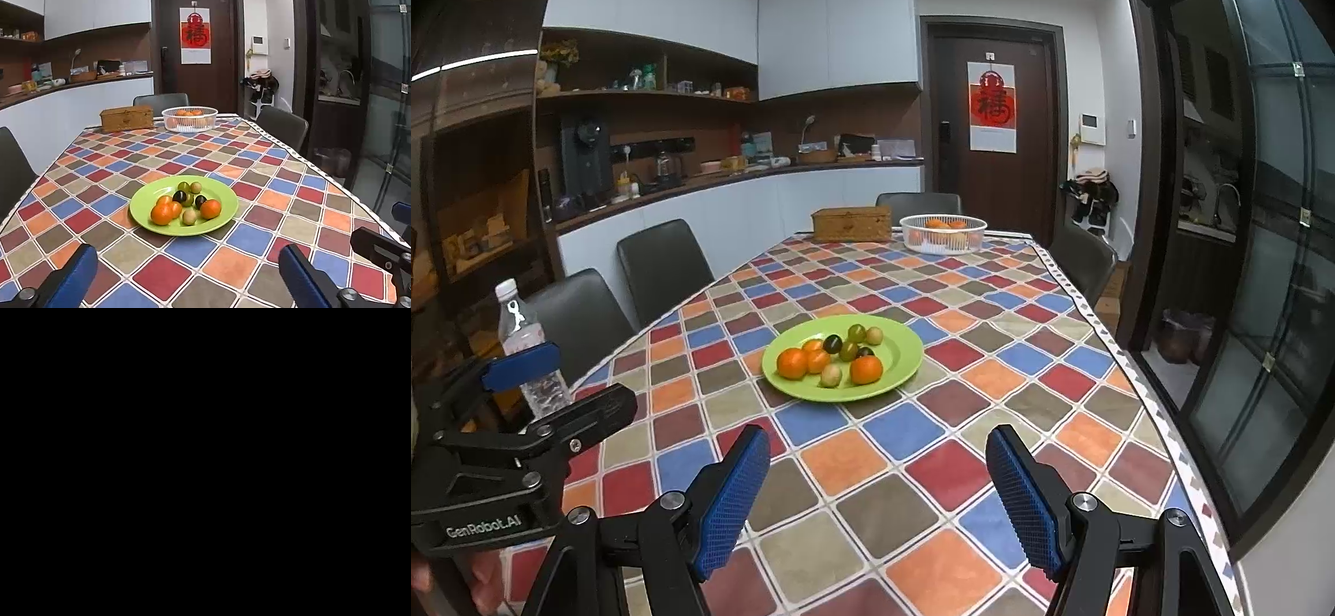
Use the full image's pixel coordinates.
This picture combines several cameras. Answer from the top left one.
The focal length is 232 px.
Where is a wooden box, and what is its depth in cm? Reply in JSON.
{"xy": [127, 118], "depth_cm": 103.0}
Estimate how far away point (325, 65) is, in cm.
218.6
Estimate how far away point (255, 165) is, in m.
0.659
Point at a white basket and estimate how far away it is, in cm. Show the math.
Location: (190, 119)
Endpoints: (163, 119), (216, 119)
Apparent span = 216 − 163 = 53 px
Physical span ≈ 23.3 cm
Distance = focal length × physical span ÷ apparent span = 232 × 23.3 ÷ 53 = 102.0 cm
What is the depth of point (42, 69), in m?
1.840
